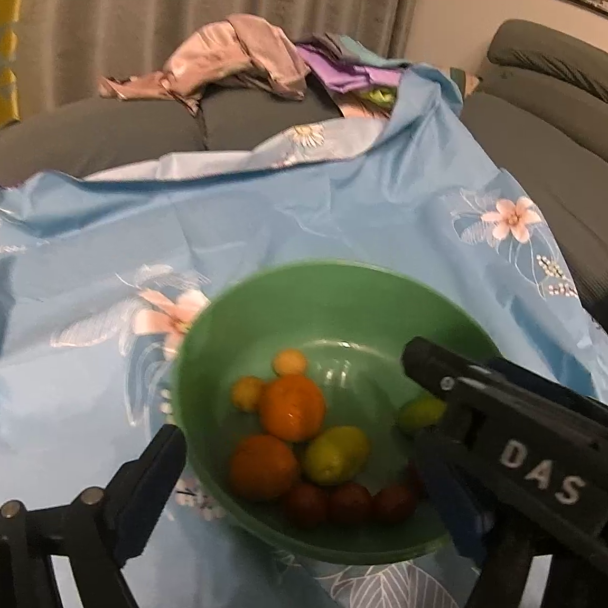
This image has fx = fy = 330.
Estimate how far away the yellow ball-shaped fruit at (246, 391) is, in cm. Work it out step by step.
Real span ≈ 2.5 cm
Edge pixels: (241, 410), (251, 375)
Span in pixels = sqrt((251 - 241)^2 + (410 - 375)^2) = 36 px
Depth = focal length * real span / span in pixels = 330 * 2.5 / 36 = 22.9 cm
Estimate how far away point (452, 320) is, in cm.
22.3
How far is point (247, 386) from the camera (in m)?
0.22
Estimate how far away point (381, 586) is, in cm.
15.3
